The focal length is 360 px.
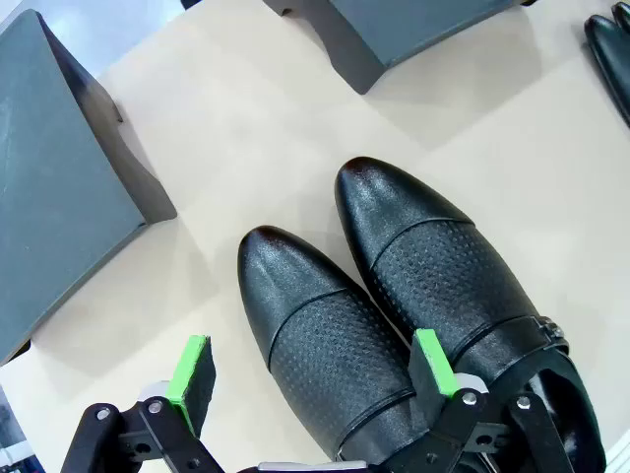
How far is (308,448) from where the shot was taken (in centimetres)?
23.5

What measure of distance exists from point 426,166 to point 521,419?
20.6 cm

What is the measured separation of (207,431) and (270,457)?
0.174ft

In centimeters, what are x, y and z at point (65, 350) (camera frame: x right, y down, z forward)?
(-22.9, 10.0, 26.2)

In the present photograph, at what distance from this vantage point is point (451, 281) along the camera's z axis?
182mm

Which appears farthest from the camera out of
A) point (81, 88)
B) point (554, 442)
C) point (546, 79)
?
point (546, 79)

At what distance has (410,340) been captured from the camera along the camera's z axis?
189 millimetres

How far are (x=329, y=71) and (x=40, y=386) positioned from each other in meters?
0.404

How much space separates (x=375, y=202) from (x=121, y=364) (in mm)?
238

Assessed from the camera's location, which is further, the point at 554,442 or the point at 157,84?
the point at 157,84

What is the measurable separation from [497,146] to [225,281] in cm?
23.6

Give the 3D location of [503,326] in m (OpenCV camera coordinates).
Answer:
(0.095, 0.043, 0.159)

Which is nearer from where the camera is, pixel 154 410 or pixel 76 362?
pixel 154 410

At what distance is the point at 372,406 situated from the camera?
6.50 inches

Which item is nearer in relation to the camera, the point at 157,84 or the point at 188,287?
the point at 188,287

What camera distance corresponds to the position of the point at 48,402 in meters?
0.257

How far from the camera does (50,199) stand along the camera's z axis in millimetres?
196

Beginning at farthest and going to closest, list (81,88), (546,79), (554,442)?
1. (546,79)
2. (81,88)
3. (554,442)

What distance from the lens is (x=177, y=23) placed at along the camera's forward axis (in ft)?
0.980

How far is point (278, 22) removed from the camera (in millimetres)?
285

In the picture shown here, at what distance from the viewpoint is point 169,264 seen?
263 mm

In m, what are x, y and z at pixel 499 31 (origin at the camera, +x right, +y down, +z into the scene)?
(0.175, -0.200, 0.264)

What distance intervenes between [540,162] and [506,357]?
18.3 cm
